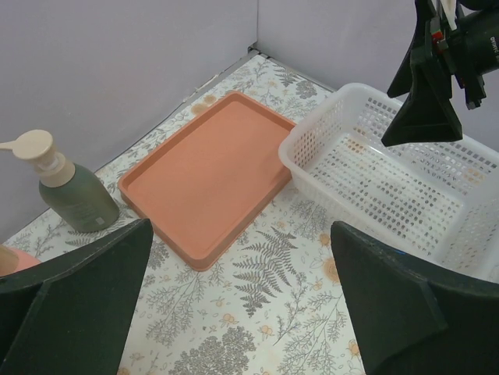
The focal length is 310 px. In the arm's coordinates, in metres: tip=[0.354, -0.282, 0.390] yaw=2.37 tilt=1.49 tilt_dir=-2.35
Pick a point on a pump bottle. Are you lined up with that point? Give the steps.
Pump bottle: pixel (74, 196)
Going straight down, the gripper lands at: (237, 344)
Error right in the picture ≈ -0.244 m
Error up in the picture ≈ 0.176 m
Picture right, in the arm's axes = (cos(yaw), sin(yaw)) = (cos(2.37), sin(2.37)) = (-0.717, 0.697)
Picture up, in the arm's axes = (-sin(yaw), cos(yaw)) = (-0.697, -0.717)
Move = error right × picture right + error up × picture up = -0.244 × (-0.717, 0.697) + 0.176 × (-0.697, -0.717) = (0.052, -0.296) m
Goal = tip + move = (0.354, -0.282) + (0.052, -0.296) = (0.406, -0.578) m
Distance to move = √(0.052² + (-0.296)²) = 0.301 m
Lined up (within 0.02 m)? 0.301 ≥ 0.02, so no
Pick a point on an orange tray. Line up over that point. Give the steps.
Orange tray: pixel (203, 180)
Going straight down, the gripper lands at: (237, 344)
Error right in the picture ≈ -0.069 m
Error up in the picture ≈ 0.279 m
Picture right, in the arm's axes = (cos(yaw), sin(yaw)) = (cos(2.37), sin(2.37)) = (-0.717, 0.697)
Picture up, in the arm's axes = (-sin(yaw), cos(yaw)) = (-0.697, -0.717)
Move = error right × picture right + error up × picture up = -0.069 × (-0.717, 0.697) + 0.279 × (-0.697, -0.717) = (-0.145, -0.248) m
Goal = tip + move = (0.354, -0.282) + (-0.145, -0.248) = (0.209, -0.530) m
Distance to move = √((-0.145)² + (-0.248)²) = 0.287 m
Already lined up (within 0.02 m)? 0.287 ≥ 0.02, so no
